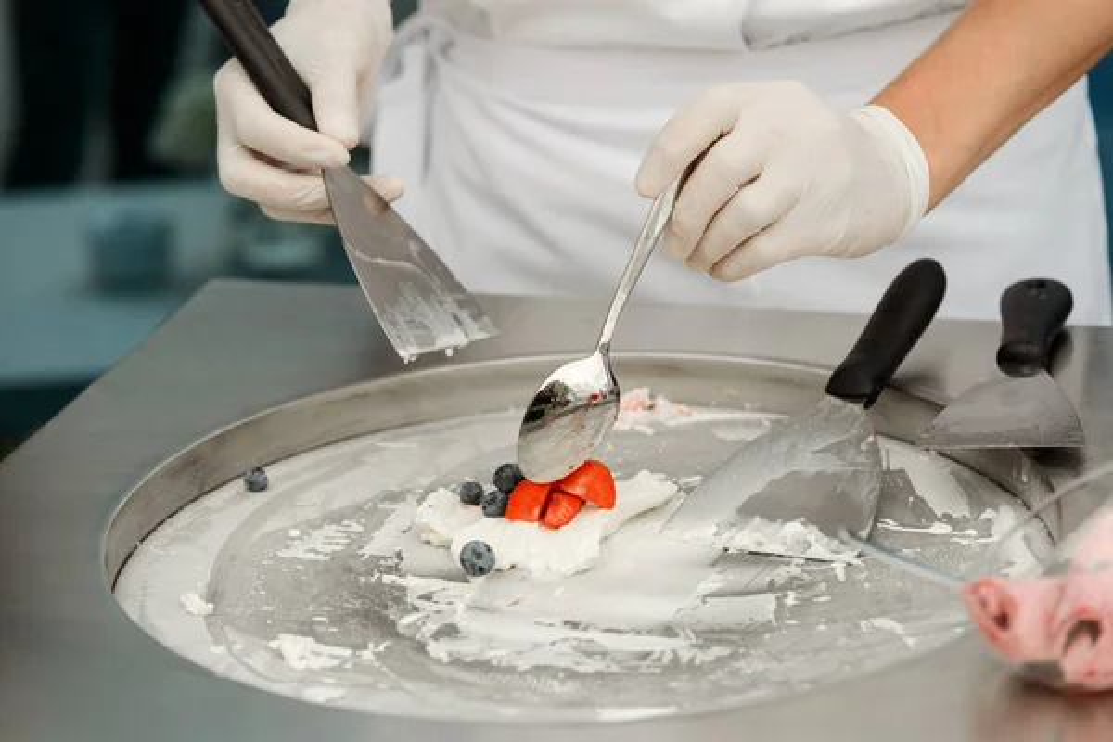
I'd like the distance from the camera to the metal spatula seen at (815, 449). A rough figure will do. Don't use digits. Thirty-nine inches
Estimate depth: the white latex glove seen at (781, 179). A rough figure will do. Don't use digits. Forty inches
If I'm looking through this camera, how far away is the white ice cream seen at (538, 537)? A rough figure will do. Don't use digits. Thirty-eight inches
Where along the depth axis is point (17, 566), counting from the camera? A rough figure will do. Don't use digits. Thirty-six inches
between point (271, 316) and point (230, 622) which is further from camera Point (271, 316)
